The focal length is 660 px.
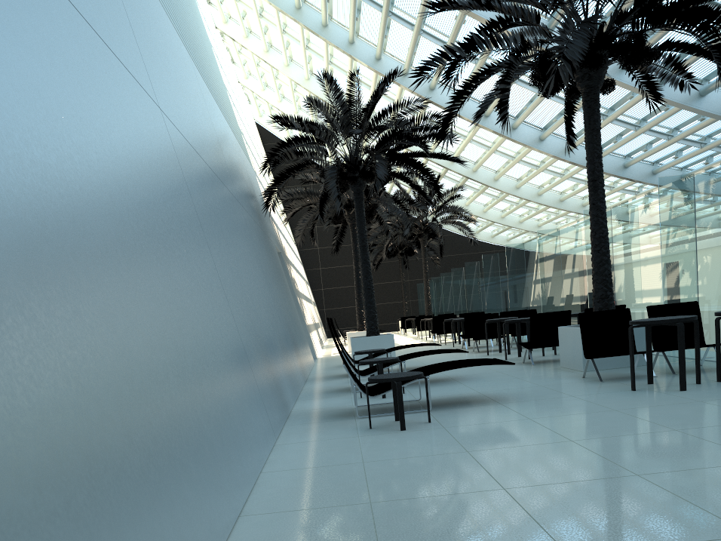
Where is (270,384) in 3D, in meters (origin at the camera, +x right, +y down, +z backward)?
(-1.01, 1.26, -7.25)

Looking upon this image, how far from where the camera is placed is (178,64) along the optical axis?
9.41 metres

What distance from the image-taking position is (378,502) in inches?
150

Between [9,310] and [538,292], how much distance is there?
53.3 ft

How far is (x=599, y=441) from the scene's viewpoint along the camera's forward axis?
4913 mm

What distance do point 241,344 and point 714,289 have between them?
6.75 m

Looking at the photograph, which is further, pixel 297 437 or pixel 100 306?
pixel 297 437

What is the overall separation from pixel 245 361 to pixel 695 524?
13.6 feet

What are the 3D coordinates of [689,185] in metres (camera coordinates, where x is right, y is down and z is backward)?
(4.66, -1.16, -9.79)

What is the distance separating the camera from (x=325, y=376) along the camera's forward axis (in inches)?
512

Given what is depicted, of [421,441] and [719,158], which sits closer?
[421,441]

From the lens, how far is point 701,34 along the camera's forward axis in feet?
30.0

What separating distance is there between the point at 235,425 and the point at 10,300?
2.78 meters

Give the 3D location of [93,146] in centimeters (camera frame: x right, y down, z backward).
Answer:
(-142, -64, -367)

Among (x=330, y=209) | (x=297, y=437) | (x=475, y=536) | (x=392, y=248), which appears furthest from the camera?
(x=392, y=248)

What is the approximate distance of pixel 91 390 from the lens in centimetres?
237

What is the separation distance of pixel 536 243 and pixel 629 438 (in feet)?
41.4

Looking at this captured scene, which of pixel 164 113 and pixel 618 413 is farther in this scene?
pixel 164 113

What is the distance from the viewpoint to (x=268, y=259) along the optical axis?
1350 centimetres

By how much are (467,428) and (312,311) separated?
77.9 ft

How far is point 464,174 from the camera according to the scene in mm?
28255

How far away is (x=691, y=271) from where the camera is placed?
9703 mm

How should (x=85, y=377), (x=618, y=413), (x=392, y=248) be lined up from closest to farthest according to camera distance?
(x=85, y=377) < (x=618, y=413) < (x=392, y=248)
